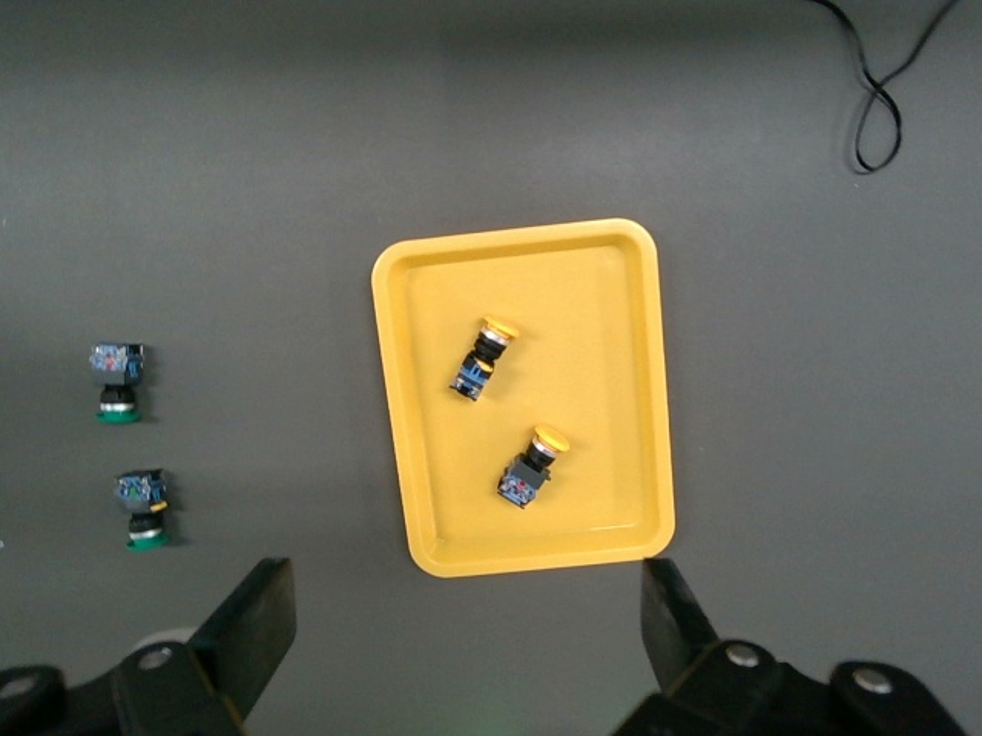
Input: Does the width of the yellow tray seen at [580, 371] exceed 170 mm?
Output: yep
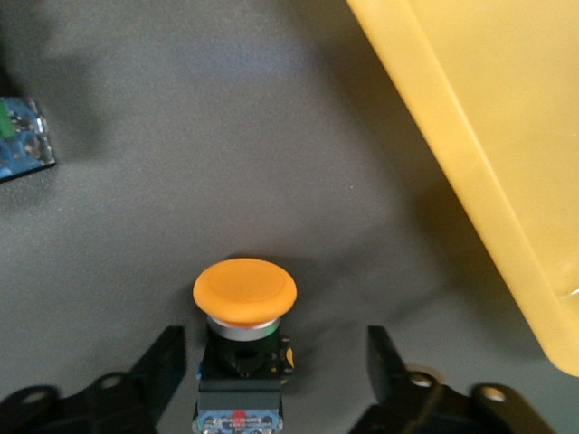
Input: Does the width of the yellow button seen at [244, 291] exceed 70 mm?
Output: nope
